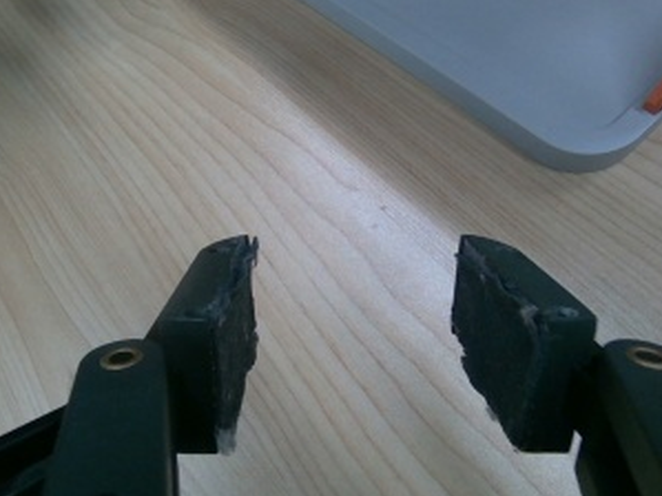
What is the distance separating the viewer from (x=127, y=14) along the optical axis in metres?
0.252

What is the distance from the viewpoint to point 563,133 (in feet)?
0.550

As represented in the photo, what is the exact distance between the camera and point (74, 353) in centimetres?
18.4

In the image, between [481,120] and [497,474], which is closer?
[497,474]

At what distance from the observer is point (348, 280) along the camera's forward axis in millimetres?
174

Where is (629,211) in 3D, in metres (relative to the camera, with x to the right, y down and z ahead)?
(0.101, -0.012, 0.165)

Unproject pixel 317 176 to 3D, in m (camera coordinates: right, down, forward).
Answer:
(-0.005, -0.029, 0.192)

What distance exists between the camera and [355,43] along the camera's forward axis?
21.4cm

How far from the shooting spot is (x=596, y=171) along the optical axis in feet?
0.563

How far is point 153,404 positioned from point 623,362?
0.063 m

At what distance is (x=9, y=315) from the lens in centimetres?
19.6

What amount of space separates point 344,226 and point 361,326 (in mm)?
39

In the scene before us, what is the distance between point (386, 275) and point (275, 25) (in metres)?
0.136

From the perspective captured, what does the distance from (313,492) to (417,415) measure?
41 mm

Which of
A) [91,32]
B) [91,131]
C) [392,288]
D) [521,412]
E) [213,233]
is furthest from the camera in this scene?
[91,32]

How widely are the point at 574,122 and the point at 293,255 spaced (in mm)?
110

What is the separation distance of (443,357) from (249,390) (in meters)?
0.067

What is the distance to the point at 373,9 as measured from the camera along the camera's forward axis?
206 millimetres

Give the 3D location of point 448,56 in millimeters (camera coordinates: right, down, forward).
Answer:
(46, -75, 190)

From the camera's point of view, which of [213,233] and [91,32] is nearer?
[213,233]

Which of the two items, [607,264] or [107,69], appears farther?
[107,69]

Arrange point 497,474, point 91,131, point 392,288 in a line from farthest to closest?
1. point 91,131
2. point 392,288
3. point 497,474

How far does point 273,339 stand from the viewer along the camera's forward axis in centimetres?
17.1
